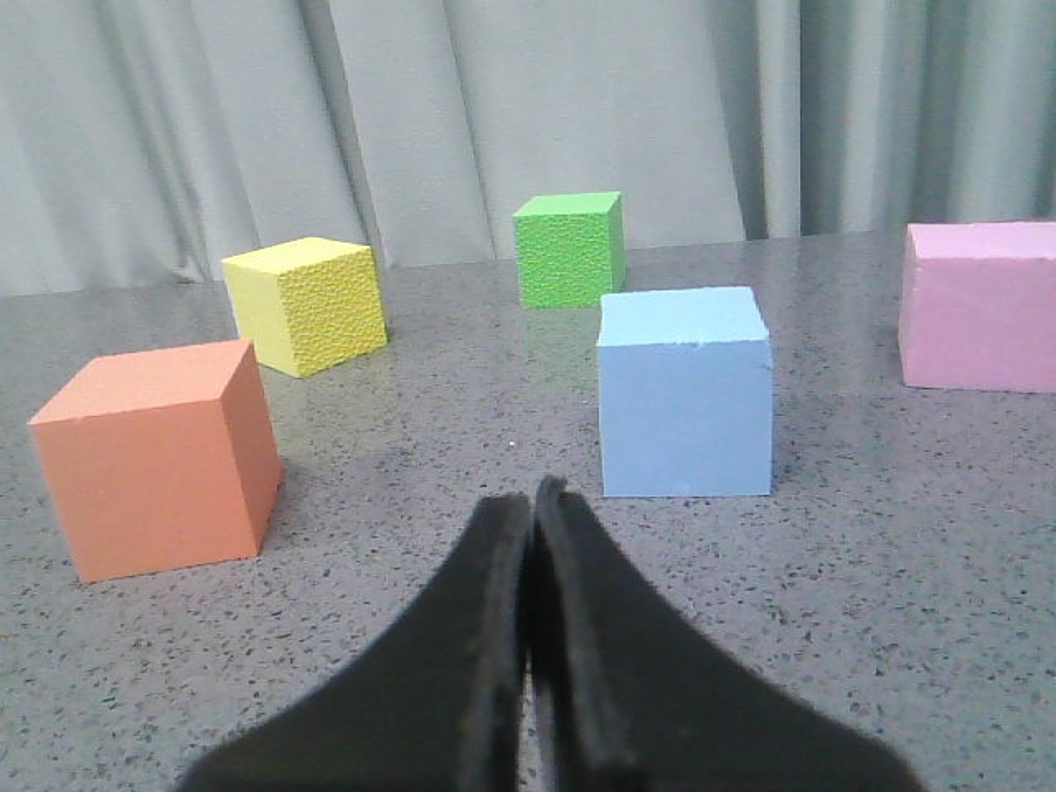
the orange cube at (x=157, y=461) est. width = 0.082 metres
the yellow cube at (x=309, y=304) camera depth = 0.439 metres
